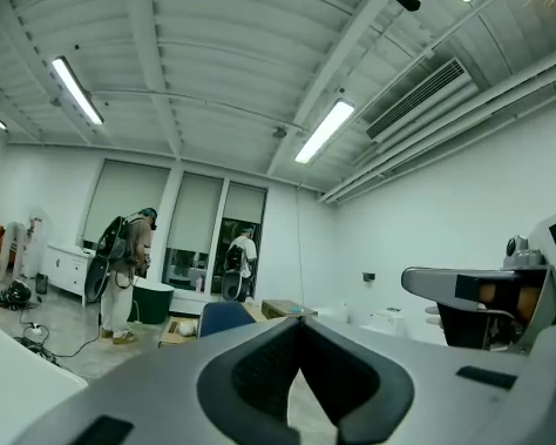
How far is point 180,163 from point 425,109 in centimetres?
388.6

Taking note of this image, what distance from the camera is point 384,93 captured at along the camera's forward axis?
1.461 m

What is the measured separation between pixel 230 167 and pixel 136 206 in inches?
75.48

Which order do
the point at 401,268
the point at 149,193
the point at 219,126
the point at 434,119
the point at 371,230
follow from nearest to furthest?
the point at 434,119 → the point at 401,268 → the point at 219,126 → the point at 371,230 → the point at 149,193

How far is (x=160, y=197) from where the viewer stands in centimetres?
309.6

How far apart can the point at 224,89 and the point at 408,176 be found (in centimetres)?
271.0

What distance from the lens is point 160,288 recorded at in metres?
2.353

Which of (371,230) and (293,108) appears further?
(371,230)

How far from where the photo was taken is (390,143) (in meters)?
1.938

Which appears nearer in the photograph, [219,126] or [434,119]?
[434,119]

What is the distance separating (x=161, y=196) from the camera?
3109mm

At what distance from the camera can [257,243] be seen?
11.189 ft

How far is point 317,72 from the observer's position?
1453 millimetres

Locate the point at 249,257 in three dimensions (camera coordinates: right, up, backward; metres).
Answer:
(-0.473, -0.569, -2.873)

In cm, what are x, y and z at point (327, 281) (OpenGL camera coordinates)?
(102.6, -122.5, -350.1)

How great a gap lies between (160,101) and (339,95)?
2.164 meters

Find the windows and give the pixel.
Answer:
(190, 218)

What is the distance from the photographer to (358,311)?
2.592 m
